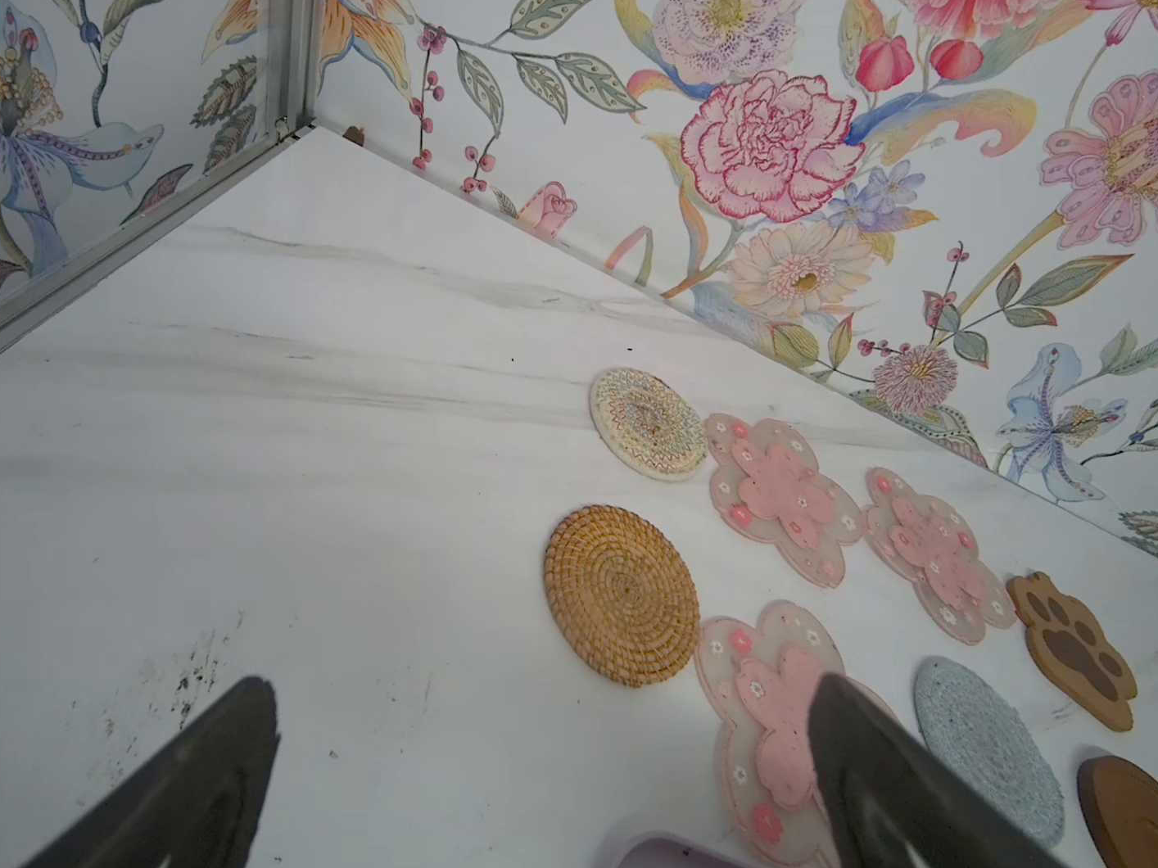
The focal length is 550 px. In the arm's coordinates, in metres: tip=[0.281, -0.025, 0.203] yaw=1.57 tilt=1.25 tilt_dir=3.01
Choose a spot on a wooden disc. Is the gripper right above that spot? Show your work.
Wooden disc: at (619, 582)
Going straight down, the gripper lands at: (366, 858)
Gap right in the image ~ 0.129 m
Gap up in the image ~ 0.132 m
Image right, in the arm's axes = (cos(yaw), sin(yaw)) = (cos(1.57), sin(1.57)) = (0.001, 1.000)
Image up, in the arm's axes = (-sin(yaw), cos(yaw)) = (-1.000, 0.001)
Move = gap right * image right + gap up * image up = 0.129 * (0.001, 1.000) + 0.132 * (-1.000, 0.001) = (-0.132, 0.129) m
Goal = tip + move = (0.281, -0.025) + (-0.132, 0.129) = (0.149, 0.104) m
Distance to move = sqrt((-0.132)**2 + 0.129**2) = 0.185 m
Lined up (within 0.02 m)? 0.185 >= 0.02, so no
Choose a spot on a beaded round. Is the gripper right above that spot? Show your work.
Beaded round: at (646, 422)
Going straight down, the gripper lands at: (366, 858)
Gap right in the image ~ 0.166 m
Gap up in the image ~ 0.264 m
Image right, in the arm's axes = (cos(yaw), sin(yaw)) = (cos(1.57), sin(1.57)) = (0.001, 1.000)
Image up, in the arm's axes = (-sin(yaw), cos(yaw)) = (-1.000, 0.001)
Move = gap right * image right + gap up * image up = 0.166 * (0.001, 1.000) + 0.264 * (-1.000, 0.001) = (-0.264, 0.166) m
Goal = tip + move = (0.281, -0.025) + (-0.264, 0.166) = (0.017, 0.141) m
Distance to move = sqrt((-0.264)**2 + 0.166**2) = 0.312 m
Lined up (within 0.02 m)? 0.312 >= 0.02, so no
